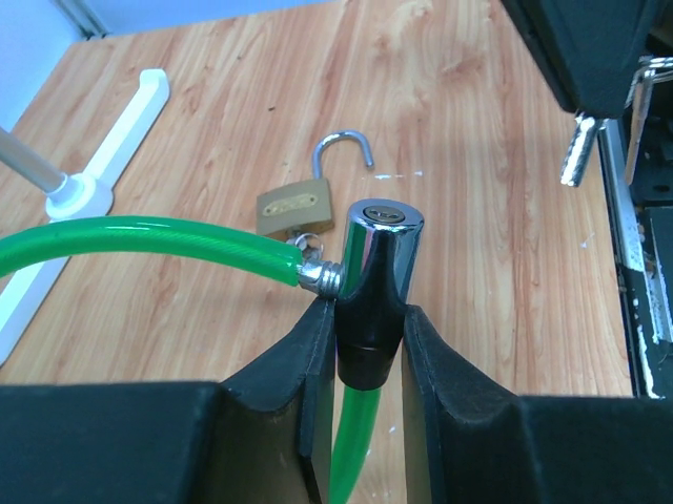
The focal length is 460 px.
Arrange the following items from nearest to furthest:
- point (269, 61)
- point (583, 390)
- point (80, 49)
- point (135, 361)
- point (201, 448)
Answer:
1. point (201, 448)
2. point (583, 390)
3. point (135, 361)
4. point (269, 61)
5. point (80, 49)

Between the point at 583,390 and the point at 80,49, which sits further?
the point at 80,49

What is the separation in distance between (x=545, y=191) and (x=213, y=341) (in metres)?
0.289

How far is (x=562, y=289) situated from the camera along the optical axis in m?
0.303

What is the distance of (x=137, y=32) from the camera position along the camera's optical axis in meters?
0.682

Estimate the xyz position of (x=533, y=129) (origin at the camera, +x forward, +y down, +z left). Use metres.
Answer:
(0.380, -0.106, -0.171)

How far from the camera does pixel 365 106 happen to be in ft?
1.502

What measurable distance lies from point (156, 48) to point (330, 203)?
1.382 feet

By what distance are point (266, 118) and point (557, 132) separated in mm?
292

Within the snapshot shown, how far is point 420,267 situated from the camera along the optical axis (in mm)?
347

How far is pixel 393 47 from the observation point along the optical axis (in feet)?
1.619

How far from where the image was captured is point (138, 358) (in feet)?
1.262

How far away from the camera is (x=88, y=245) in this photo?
157 millimetres

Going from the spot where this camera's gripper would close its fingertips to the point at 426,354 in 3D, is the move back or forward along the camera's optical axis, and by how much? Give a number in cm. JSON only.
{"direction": "back", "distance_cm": 5.1}

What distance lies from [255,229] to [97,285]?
0.528 ft

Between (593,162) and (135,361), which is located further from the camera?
(135,361)

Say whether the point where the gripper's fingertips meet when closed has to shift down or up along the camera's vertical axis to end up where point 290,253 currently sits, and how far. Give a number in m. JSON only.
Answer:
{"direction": "up", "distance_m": 0.020}

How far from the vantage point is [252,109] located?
0.508 meters

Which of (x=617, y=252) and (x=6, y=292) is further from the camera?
(x=6, y=292)

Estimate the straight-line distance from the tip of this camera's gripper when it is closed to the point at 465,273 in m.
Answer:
0.202

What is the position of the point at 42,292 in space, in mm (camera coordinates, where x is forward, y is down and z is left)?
(451, 38, 278)

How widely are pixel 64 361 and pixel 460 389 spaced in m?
0.422

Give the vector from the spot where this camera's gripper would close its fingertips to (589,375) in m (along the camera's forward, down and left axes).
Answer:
(0.122, 0.058, -0.147)

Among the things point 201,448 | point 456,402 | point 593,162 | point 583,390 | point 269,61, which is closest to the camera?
point 201,448

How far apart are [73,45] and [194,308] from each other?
0.558 metres

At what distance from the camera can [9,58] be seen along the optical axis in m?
0.659

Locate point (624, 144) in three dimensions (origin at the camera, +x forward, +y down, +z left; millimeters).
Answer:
(341, -86, -228)
